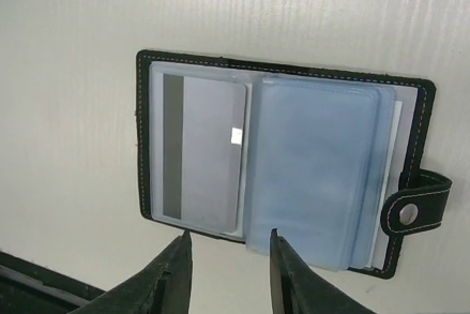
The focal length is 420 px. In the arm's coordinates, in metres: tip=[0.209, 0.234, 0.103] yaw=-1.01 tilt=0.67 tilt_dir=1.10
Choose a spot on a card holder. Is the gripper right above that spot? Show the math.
Card holder: pixel (255, 148)
Where the gripper would land: (292, 185)
Gap right in the image ≈ -0.021 m
Gap up in the image ≈ 0.018 m
Image right, in the arm's axes = (cos(yaw), sin(yaw)) = (cos(-1.01), sin(-1.01)) = (0.532, -0.847)
Image up, in the arm's axes = (-sin(yaw), cos(yaw)) = (0.847, 0.532)
Move = gap right × image right + gap up × image up = -0.021 × (0.532, -0.847) + 0.018 × (0.847, 0.532) = (0.004, 0.027) m
Target = tip + move = (0.209, 0.234) + (0.004, 0.027) = (0.213, 0.261) m
Length of the move = √(0.004² + 0.027²) = 0.027 m
Lined up (within 0.02 m)? 0.027 ≥ 0.02, so no
